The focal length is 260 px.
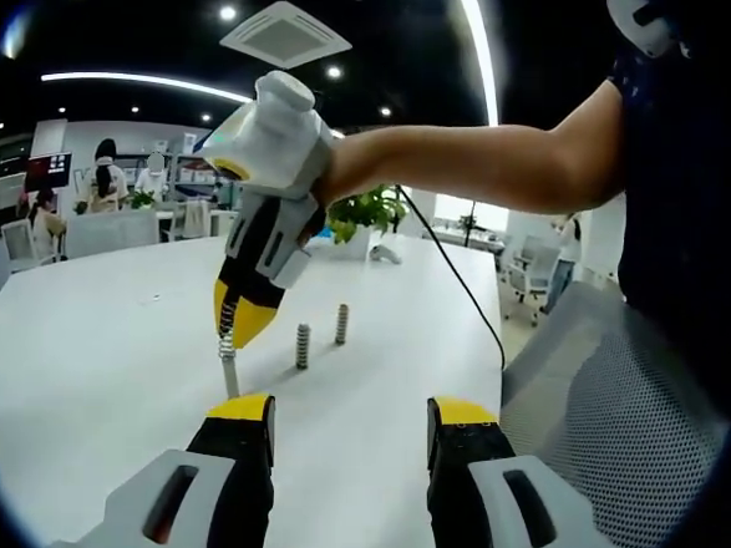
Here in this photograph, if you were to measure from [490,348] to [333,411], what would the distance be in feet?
0.957

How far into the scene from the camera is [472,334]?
0.445 metres

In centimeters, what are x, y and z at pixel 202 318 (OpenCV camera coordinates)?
(-26.4, 7.1, 36.5)

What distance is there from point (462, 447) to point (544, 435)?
236mm

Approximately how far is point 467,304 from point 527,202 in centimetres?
42.9

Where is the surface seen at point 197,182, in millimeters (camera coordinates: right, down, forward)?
(-3208, -1772, 4096)

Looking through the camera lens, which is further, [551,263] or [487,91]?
[551,263]

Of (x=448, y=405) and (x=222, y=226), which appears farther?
(x=222, y=226)

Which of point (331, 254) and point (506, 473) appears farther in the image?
point (331, 254)

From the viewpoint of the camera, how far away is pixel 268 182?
15.7cm

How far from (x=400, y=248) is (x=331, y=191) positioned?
46.68 inches

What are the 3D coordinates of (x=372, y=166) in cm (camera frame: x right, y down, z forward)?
(0.6, -8.8, 20.4)

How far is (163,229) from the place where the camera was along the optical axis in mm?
2294

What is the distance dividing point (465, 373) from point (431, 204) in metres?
4.884

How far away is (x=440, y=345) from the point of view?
39.5 centimetres

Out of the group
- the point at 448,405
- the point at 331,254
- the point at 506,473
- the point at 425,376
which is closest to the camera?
the point at 506,473

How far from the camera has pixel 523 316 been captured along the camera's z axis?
2871mm

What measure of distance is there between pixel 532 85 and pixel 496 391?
3.686 m

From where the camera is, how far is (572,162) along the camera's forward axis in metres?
0.178

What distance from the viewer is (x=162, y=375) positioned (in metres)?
0.217

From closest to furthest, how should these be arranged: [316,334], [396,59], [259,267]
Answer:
[259,267] < [316,334] < [396,59]

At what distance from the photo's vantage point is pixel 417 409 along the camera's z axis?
249mm

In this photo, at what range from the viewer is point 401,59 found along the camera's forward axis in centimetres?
244.8
